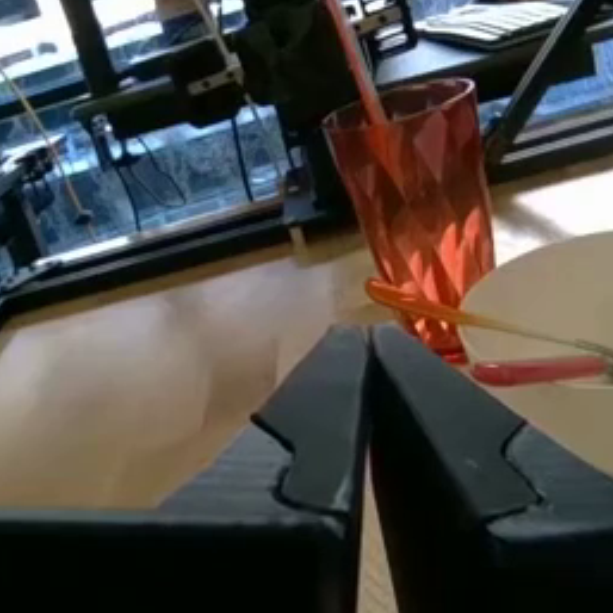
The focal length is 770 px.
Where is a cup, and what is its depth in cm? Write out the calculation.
Position in the image: (409, 158)
Opposite edges: (353, 208), (487, 186)
Apparent size = √((487 − 353)² + (208 − 186)²) = 136 px
Real size ≈ 8.0 cm
Distance from the camera = focal length × real size ÷ apparent size = 770 × 8.0 ÷ 136 = 45.3 cm
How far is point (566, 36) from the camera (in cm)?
71.8
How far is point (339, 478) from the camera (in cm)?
6.3
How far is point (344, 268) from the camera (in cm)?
67.4
